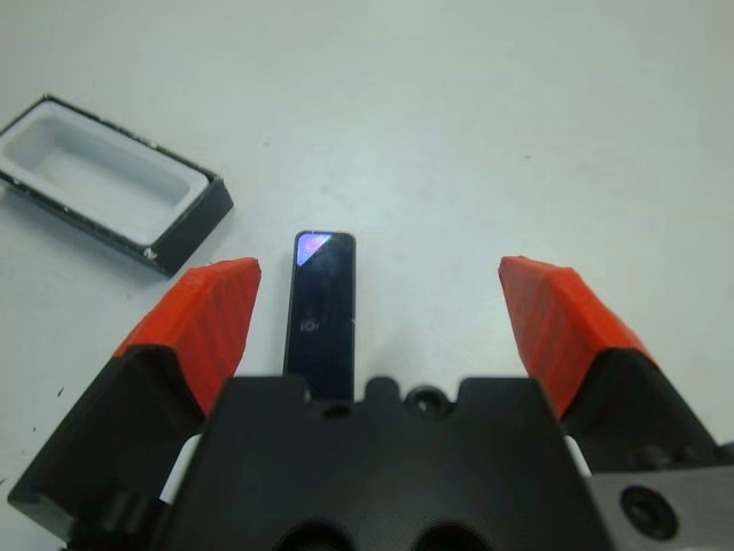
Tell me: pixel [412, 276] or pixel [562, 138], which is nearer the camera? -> pixel [412, 276]
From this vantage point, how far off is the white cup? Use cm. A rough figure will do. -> no white cup in view
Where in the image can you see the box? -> [110, 183]
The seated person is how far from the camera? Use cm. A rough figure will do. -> can't see any seated person
